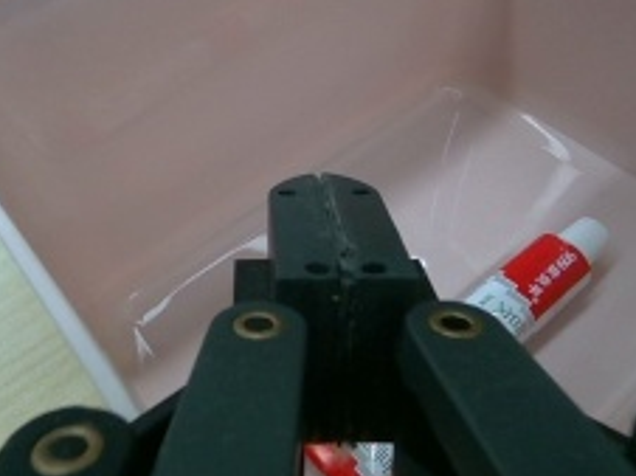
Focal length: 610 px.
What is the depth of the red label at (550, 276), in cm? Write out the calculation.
Real span ≈ 2.0 cm
Opposite edges: (526, 247), (564, 293)
Span in pixels = √((564 - 526)² + (293 - 247)²) = 60 px
Distance from the camera = focal length · real span / span in pixels = 610 · 2.0 / 60 = 20.3 cm
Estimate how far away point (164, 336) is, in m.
0.23
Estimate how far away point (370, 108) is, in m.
0.30
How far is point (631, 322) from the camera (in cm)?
21.2
